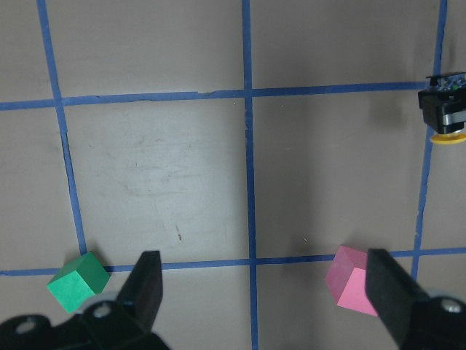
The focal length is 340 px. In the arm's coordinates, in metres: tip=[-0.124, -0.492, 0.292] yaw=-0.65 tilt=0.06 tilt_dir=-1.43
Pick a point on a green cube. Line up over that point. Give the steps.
Green cube: pixel (83, 277)
Where the gripper would land: (242, 147)
Error right in the image: about -0.213 m
Error up in the image: about -0.159 m
Image right, in the arm's axes = (cos(yaw), sin(yaw)) = (cos(-0.65), sin(-0.65)) = (0.796, -0.605)
Image up, in the arm's axes = (-sin(yaw), cos(yaw)) = (0.605, 0.796)
Move = error right * image right + error up * image up = -0.213 * (0.796, -0.605) + (-0.159) * (0.605, 0.796) = (-0.266, 0.002) m
Target = tip + move = (-0.124, -0.492) + (-0.266, 0.002) = (-0.390, -0.490) m
Distance to move = sqrt((-0.266)^2 + 0.002^2) = 0.266 m
Lined up to begin with (within 0.02 m)? 0.266 >= 0.02, so no
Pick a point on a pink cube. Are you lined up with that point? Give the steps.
Pink cube: pixel (345, 278)
Where the gripper would land: (242, 147)
Error right in the image: about 0.130 m
Error up in the image: about -0.170 m
Image right, in the arm's axes = (cos(yaw), sin(yaw)) = (cos(-0.65), sin(-0.65)) = (0.796, -0.605)
Image up, in the arm's axes = (-sin(yaw), cos(yaw)) = (0.605, 0.796)
Move = error right * image right + error up * image up = 0.130 * (0.796, -0.605) + (-0.170) * (0.605, 0.796) = (0.001, -0.214) m
Target = tip + move = (-0.124, -0.492) + (0.001, -0.214) = (-0.123, -0.706) m
Distance to move = sqrt(0.001^2 + (-0.214)^2) = 0.214 m
Lined up (within 0.02 m)? 0.214 >= 0.02, so no
